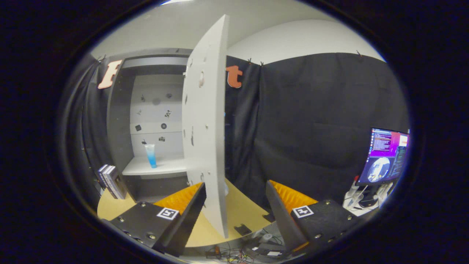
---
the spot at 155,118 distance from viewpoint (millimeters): 637
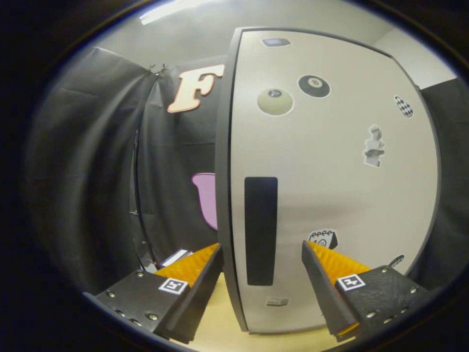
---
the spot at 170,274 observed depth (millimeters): 83
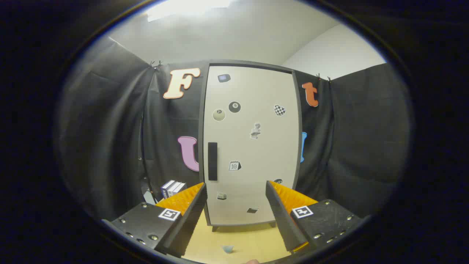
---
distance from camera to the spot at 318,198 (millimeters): 853
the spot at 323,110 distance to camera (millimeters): 864
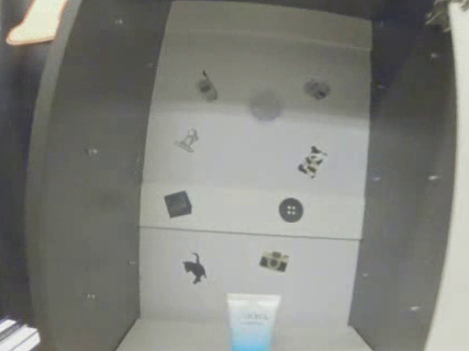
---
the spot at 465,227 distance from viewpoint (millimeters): 271
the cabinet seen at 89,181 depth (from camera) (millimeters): 355
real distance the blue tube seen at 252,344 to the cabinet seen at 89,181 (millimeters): 252
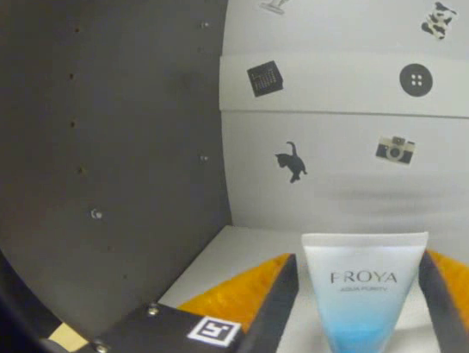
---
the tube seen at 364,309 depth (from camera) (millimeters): 117
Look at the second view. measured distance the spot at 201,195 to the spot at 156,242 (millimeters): 440
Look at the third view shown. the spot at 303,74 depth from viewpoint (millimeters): 855
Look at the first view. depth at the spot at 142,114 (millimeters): 581
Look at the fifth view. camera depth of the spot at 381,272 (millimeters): 112
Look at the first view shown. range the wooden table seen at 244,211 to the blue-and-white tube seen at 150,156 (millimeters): 580
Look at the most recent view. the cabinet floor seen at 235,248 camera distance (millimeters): 312
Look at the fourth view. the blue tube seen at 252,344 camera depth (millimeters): 320
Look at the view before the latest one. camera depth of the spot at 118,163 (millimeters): 447
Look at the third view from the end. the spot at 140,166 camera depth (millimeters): 749
